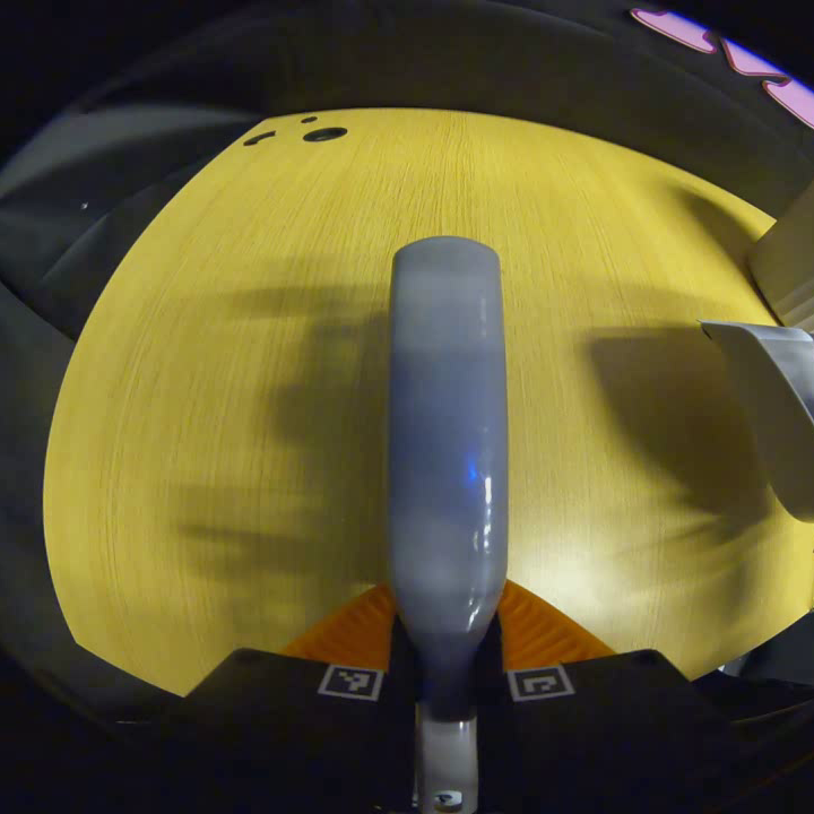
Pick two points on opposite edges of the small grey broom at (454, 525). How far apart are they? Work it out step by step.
Real size ~ 3.6 cm
Edge pixels: (388, 525), (508, 525)
Size in pixels = 508 - 388 = 120 px
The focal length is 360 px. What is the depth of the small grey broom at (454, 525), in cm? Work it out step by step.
Distance from the camera = focal length * real size / size in pixels = 360 * 3.6 / 120 = 10.8 cm
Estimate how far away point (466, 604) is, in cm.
9.5
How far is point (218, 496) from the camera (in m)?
0.146
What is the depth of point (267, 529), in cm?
14.5
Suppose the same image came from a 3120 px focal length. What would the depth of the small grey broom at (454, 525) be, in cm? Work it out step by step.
Distance from the camera = focal length * real size / size in pixels = 3120 * 3.6 / 120 = 93.6 cm
